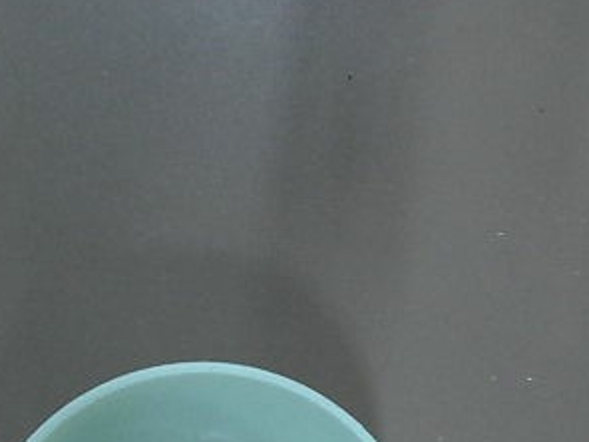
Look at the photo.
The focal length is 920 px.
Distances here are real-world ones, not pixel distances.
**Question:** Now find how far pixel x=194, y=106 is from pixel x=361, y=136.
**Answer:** ~6.0 centimetres

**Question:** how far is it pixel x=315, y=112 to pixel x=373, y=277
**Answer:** 6.2 centimetres

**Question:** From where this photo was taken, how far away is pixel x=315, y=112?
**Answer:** About 33.4 centimetres.

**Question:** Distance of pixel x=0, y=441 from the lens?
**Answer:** Depth: 30.5 centimetres.

